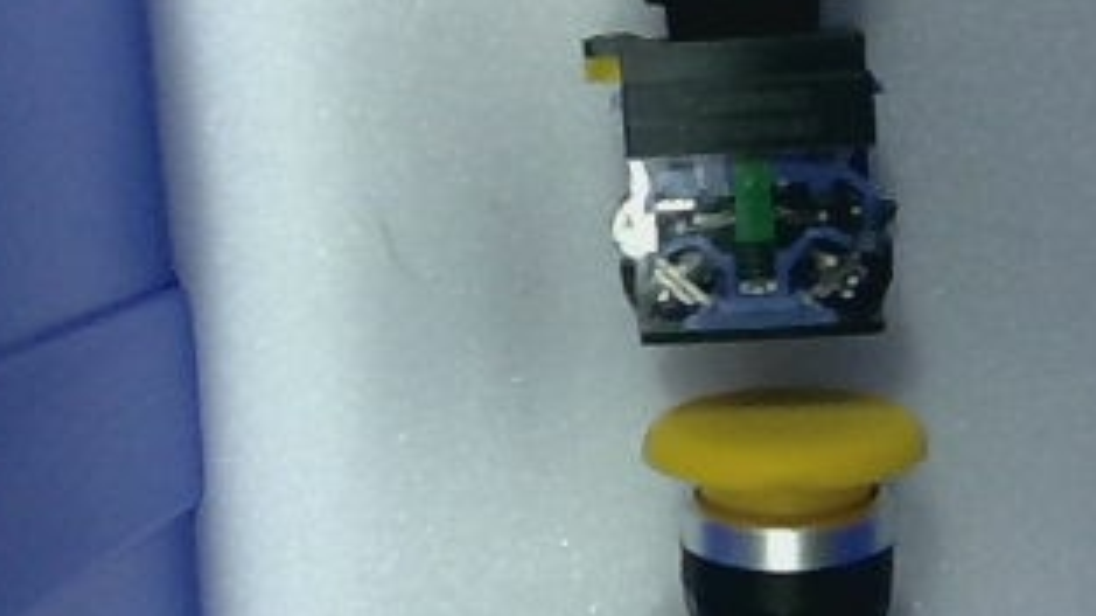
So how long's the yellow button at (775, 456), in cm?
Answer:
approximately 3.8 cm
In this picture, how far from the camera is the yellow button at (775, 456), in cm?
Answer:
approximately 21.6 cm
